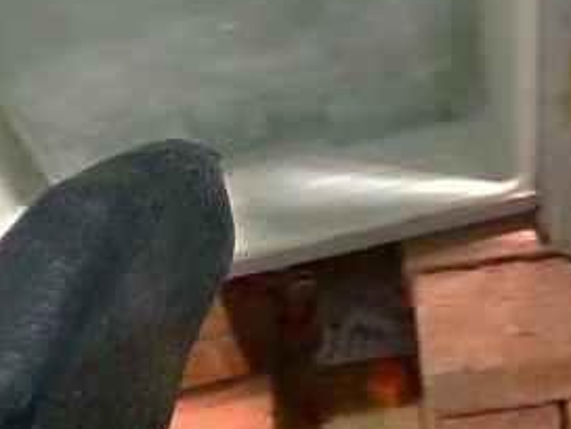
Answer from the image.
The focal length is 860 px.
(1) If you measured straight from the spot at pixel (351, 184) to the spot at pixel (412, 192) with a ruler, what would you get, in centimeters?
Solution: 4.9
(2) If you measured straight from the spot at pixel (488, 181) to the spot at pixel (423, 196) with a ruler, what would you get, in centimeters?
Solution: 5.2
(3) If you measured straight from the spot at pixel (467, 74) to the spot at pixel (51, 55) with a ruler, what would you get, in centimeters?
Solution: 30.7
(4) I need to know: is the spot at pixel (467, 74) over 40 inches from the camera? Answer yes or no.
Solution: no
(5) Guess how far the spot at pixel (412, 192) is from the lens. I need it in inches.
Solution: 25.8
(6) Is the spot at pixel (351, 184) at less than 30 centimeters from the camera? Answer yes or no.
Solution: no
